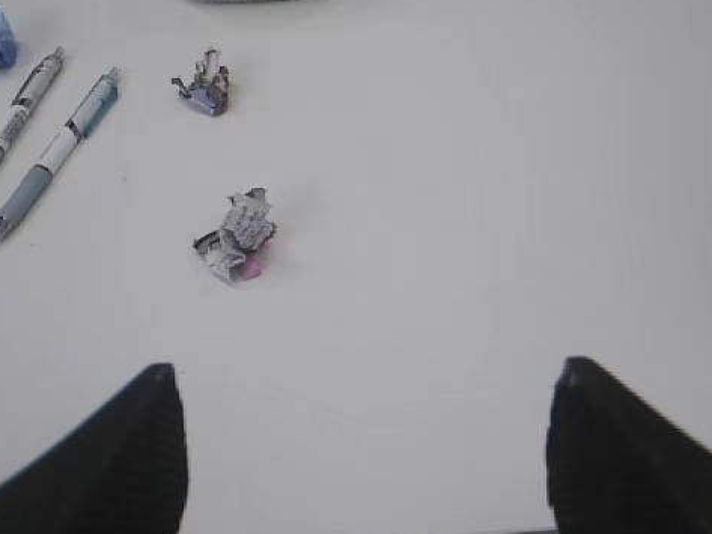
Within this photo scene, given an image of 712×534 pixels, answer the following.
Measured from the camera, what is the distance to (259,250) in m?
0.413

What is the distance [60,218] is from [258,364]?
0.504ft

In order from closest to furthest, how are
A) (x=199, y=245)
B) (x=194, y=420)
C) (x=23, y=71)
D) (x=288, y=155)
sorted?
(x=194, y=420) → (x=199, y=245) → (x=288, y=155) → (x=23, y=71)

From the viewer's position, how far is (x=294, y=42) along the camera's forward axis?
51.6cm

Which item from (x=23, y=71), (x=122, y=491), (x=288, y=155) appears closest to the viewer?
(x=122, y=491)

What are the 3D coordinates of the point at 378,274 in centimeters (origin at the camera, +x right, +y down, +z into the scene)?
(1.2, 0.4, 40.4)

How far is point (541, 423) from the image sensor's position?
1.166 feet

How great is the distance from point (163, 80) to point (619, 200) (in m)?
0.305

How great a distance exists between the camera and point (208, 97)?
47.0cm

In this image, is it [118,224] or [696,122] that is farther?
[696,122]

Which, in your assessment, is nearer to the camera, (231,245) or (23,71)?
(231,245)

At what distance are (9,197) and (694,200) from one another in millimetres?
395

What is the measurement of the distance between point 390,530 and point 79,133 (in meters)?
0.302

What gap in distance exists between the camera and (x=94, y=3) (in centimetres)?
54.5

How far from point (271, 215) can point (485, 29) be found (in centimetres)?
22.0

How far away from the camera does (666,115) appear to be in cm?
46.9

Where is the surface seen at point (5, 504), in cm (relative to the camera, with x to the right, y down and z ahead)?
(-3.7, 2.5, 8.1)

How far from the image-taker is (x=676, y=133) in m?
0.460

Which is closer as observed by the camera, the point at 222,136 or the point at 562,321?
the point at 562,321

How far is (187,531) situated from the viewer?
0.332m

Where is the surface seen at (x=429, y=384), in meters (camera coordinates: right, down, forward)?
(0.036, 0.058, 0.367)

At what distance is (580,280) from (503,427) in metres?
0.097

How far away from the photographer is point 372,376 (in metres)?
0.371
